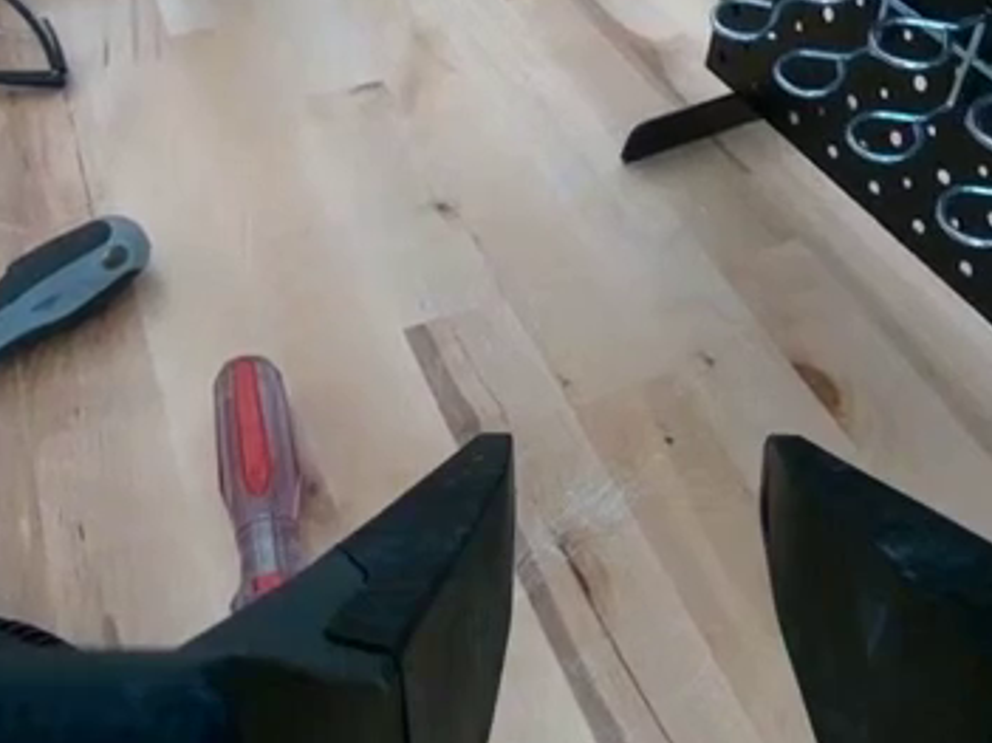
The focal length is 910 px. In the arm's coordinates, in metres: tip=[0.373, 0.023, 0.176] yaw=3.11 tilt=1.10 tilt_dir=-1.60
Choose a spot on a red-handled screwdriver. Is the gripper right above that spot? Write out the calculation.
Red-handled screwdriver: at (258, 461)
Going straight down, the gripper lands: below the picture
Error right in the picture ~ -0.105 m
Error up in the picture ~ 0.098 m
Picture right, in the arm's axes = (cos(yaw), sin(yaw)) = (cos(3.11), sin(3.11)) = (-1.000, 0.032)
Picture up, in the arm's axes = (-sin(yaw), cos(yaw)) = (-0.032, -1.000)
Move = error right * picture right + error up * picture up = -0.105 * (-1.000, 0.032) + 0.098 * (-0.032, -1.000) = (0.102, -0.101) m
Goal = tip + move = (0.373, 0.023) + (0.102, -0.101) = (0.475, -0.078) m
Distance to move = sqrt(0.102**2 + (-0.101)**2) = 0.144 m
Lined up (within 0.02 m)? 0.144 >= 0.02, so no
